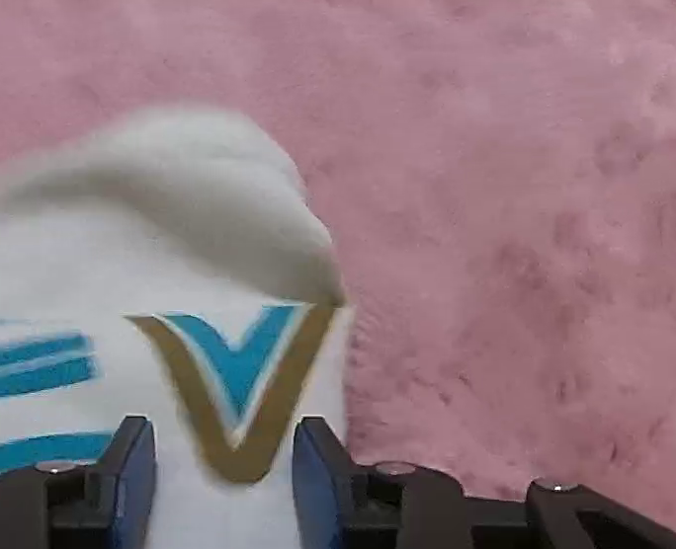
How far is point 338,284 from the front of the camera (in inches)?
8.72

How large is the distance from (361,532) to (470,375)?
4.07 inches

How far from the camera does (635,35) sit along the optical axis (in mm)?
394

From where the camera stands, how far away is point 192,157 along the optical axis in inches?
9.23

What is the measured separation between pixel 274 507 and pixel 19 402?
65mm

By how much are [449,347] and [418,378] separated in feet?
0.042

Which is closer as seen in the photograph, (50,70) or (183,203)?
(183,203)

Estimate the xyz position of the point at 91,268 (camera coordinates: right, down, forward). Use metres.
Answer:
(-0.075, -0.002, 0.218)

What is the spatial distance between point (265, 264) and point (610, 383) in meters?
0.107

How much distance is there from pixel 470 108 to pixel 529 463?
0.189 meters

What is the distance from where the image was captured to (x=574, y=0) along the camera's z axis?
1.458ft

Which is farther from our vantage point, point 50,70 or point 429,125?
point 50,70

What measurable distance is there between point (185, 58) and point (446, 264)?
0.775 feet

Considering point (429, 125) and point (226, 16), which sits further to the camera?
point (226, 16)

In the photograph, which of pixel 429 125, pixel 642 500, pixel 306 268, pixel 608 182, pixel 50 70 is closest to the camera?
pixel 642 500

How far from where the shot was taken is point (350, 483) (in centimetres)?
10.3

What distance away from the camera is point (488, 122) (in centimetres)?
30.2

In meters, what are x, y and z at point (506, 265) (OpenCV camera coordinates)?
(0.051, -0.003, 0.220)

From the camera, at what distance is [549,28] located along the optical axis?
396 mm

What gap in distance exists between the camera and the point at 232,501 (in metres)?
0.139

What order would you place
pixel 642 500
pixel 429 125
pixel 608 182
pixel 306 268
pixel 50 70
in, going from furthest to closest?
pixel 50 70
pixel 429 125
pixel 608 182
pixel 306 268
pixel 642 500

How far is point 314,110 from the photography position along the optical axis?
0.333 meters

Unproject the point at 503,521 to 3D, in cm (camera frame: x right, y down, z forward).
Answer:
(2.2, 3.2, 9.1)
